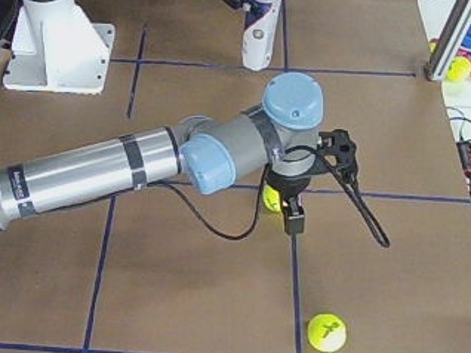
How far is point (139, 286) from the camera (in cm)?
109.6
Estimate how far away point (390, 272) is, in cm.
111.8
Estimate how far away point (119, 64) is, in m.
1.471
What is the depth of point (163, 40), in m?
1.529
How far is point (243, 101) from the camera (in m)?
1.396
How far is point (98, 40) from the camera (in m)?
1.438
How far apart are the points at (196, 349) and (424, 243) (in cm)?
53.4
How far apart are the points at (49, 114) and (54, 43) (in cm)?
17.6
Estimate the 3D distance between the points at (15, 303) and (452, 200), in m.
0.960
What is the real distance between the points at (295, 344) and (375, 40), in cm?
92.7
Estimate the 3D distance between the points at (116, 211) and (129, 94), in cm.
35.9
